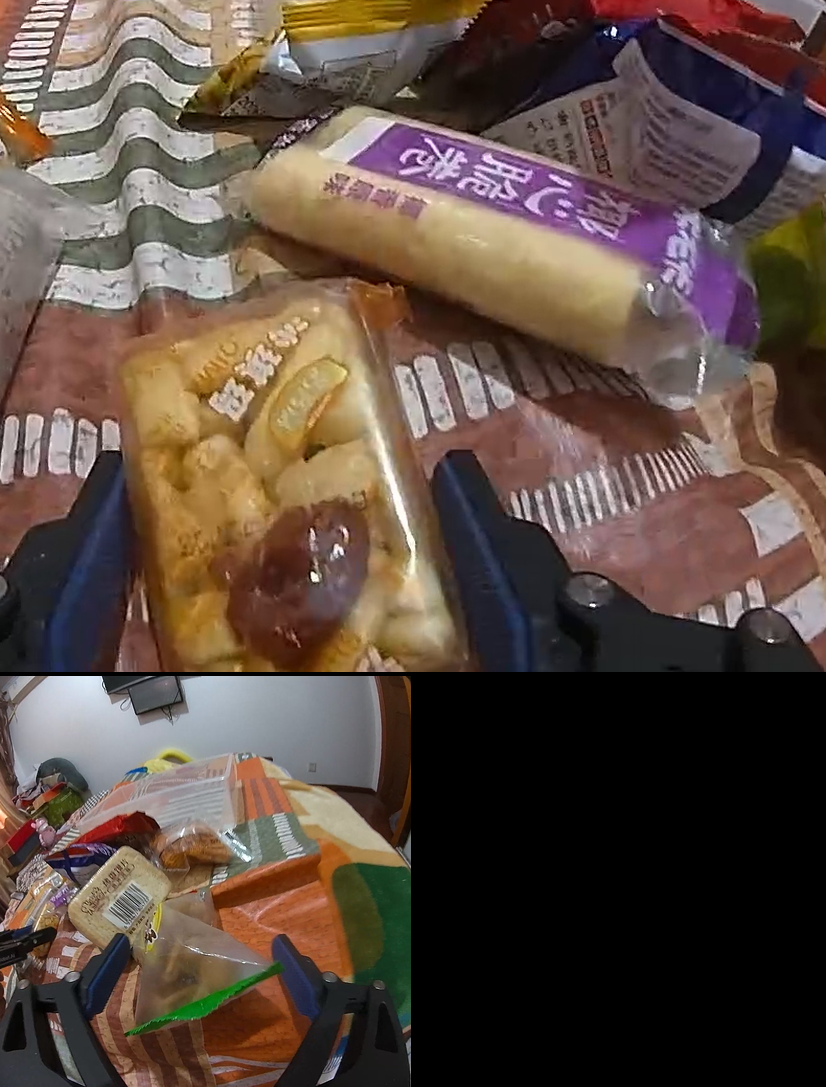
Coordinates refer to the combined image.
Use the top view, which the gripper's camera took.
**Is the purple-labelled roll at pixel (498, 231) less than 62 mm out from the lens?**
no

**Is the point at (420, 650) less than 150 mm out from the lens?**
yes

**Is the point at (576, 100) less than 90 mm out from the lens?**
no

**Is the point at (77, 650) less than 30 mm out from the lens?**
no

**Is the point at (822, 101) less than 70 mm out from the lens?**
no

**Is the point at (26, 545) less than 200 mm out from the lens?**
yes

**How far from the camera would you say the point at (182, 24) is? A rough figure will do.**
204 mm

**How distant is the point at (26, 545) from the point at (182, 24)? A rough figure will do.**
195 mm

